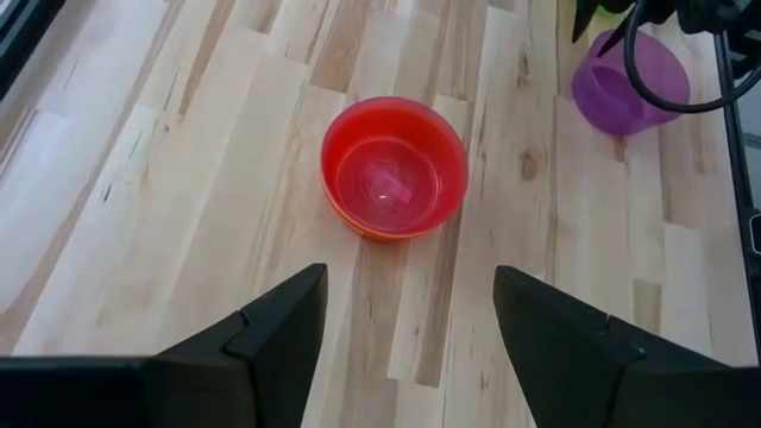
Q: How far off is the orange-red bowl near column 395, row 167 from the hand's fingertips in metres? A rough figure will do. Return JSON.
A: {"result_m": 0.25}
